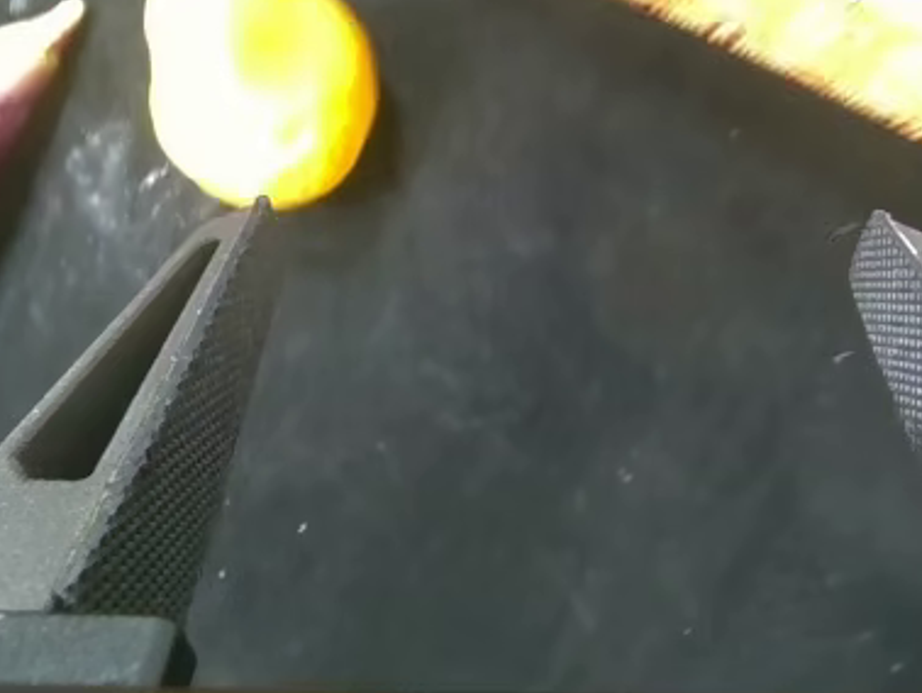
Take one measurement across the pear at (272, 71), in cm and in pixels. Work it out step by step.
Physical size ~ 6.9 cm
Edges: (150, 71), (376, 71)
Apparent size = 376 - 150 = 226 px
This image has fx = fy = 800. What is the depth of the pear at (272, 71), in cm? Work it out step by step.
Distance = focal length * physical size / apparent size = 800 * 6.9 / 226 = 24.4 cm
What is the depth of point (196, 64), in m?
0.228
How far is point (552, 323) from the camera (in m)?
0.262
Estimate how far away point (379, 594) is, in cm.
26.1
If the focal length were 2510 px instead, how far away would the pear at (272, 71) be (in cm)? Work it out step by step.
Distance = focal length * physical size / apparent size = 2510 * 6.9 / 226 = 76.6 cm
